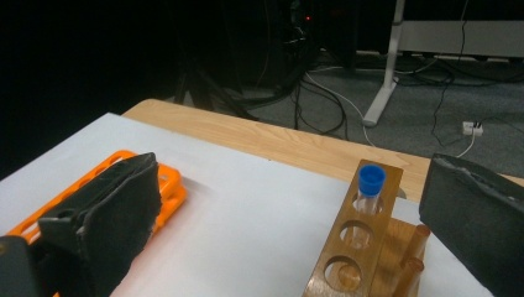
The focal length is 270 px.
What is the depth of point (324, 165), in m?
0.386
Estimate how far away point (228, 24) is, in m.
1.388
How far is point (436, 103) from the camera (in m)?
1.445
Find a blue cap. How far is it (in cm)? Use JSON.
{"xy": [372, 173], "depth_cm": 17.7}
